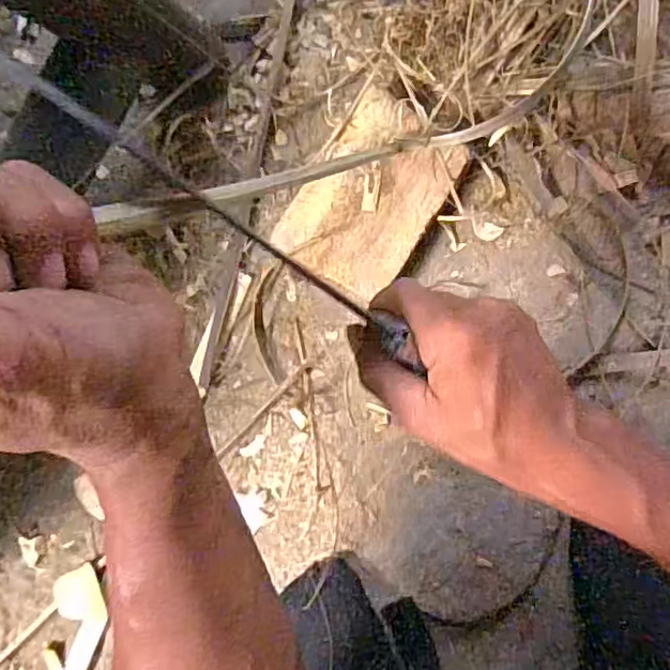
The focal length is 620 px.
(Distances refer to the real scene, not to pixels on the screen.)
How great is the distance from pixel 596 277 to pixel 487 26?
0.231 m

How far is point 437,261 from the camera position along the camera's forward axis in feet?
1.805

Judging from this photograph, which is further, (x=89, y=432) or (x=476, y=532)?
(x=476, y=532)

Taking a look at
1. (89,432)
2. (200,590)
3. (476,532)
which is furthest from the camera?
(476,532)

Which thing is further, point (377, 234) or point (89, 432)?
point (377, 234)

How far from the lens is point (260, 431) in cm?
60.6

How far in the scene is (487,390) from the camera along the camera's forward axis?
0.286 metres

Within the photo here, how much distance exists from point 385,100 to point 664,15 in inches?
10.10

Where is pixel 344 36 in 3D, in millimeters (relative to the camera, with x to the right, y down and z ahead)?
(9, -280, 559)

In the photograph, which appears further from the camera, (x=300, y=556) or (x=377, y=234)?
(x=300, y=556)

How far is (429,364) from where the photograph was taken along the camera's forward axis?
29.9cm

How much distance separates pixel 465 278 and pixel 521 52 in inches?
7.81

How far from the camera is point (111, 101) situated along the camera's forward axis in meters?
0.526

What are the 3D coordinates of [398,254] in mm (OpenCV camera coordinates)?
(56, -71, 526)

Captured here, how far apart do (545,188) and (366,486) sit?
312mm

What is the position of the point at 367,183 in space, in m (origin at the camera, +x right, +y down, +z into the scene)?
(0.029, -0.131, 0.521)

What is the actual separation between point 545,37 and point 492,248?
7.16 inches

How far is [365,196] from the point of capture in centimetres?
52.3

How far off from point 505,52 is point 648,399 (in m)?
0.315

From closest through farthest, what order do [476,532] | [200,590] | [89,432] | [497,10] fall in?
1. [89,432]
2. [200,590]
3. [497,10]
4. [476,532]

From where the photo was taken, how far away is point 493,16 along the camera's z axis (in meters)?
0.467

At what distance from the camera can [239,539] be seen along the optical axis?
0.268 m

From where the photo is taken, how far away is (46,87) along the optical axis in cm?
48.3
